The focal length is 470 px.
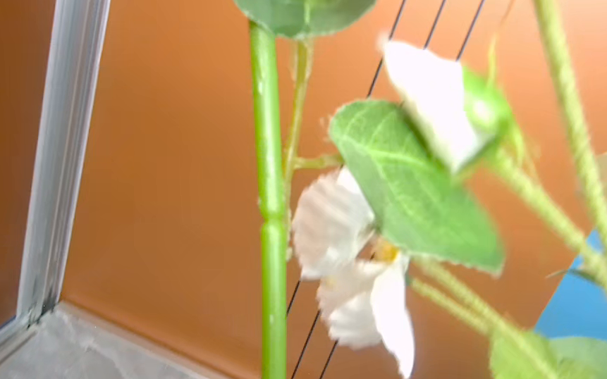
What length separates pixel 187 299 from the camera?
2.099ft

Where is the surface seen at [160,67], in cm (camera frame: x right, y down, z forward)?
(-17.3, -13.4, 56.2)

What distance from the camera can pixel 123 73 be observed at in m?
0.571

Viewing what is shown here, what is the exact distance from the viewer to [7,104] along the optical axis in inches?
19.59

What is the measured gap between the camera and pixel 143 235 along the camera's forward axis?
62.4 cm

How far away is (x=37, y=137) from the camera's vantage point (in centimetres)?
56.6

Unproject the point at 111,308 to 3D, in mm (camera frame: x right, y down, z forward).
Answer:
(-279, 161, 662)

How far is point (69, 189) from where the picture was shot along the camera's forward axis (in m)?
0.614

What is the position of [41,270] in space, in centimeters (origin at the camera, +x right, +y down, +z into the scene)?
(-36.6, 10.7, 63.5)

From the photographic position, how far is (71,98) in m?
0.567

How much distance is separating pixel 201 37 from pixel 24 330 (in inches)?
16.60

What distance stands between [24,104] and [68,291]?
273mm

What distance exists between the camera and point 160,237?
620mm

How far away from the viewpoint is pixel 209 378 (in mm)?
621
